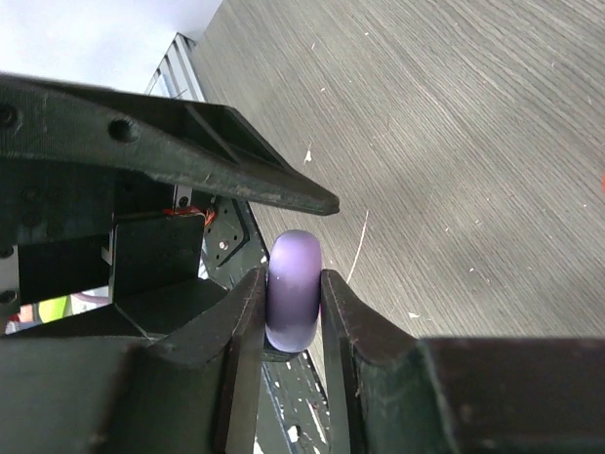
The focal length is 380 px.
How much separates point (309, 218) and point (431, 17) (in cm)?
20.4

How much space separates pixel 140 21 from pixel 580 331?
669 mm

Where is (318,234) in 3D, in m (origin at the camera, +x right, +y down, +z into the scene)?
(0.016, 0.008, 0.373)

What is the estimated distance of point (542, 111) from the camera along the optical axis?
0.252 meters

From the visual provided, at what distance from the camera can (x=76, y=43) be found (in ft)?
1.903

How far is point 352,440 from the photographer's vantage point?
0.227 feet

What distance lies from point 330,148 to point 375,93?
2.58 inches

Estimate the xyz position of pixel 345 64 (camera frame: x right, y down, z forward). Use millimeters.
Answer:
(42, -158, 374)

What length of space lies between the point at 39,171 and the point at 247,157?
75 mm

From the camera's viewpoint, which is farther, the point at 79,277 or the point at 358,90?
the point at 358,90

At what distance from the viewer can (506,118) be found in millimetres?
267

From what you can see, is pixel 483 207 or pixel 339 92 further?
pixel 339 92

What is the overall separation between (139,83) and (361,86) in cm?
48.0

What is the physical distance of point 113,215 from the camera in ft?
0.552

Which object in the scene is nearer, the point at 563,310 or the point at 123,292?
the point at 123,292

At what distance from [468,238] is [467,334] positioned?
0.221 feet

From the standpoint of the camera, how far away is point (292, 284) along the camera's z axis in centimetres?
13.4

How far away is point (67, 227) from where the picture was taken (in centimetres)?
15.1

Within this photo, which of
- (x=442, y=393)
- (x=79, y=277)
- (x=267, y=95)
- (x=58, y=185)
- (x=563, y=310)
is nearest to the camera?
(x=442, y=393)

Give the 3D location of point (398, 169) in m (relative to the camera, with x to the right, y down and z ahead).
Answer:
(0.080, -0.048, 0.321)

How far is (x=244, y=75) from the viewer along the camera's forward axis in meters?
0.489

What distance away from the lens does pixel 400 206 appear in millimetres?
316

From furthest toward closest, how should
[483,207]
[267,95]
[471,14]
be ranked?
[267,95] > [471,14] > [483,207]
